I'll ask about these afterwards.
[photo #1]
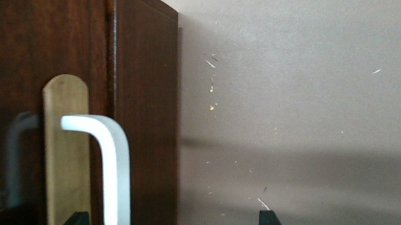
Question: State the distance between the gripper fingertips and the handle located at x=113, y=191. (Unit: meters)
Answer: Approximately 0.046 m.

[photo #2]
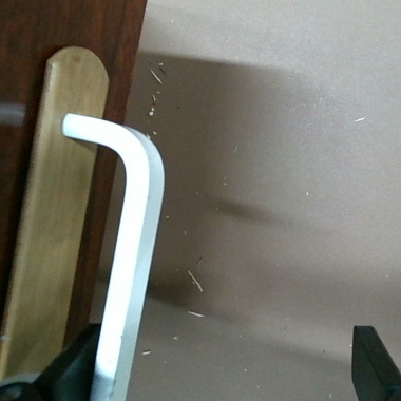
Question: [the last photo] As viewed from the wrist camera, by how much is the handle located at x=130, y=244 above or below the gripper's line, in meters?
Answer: Target offset 0.048 m up.

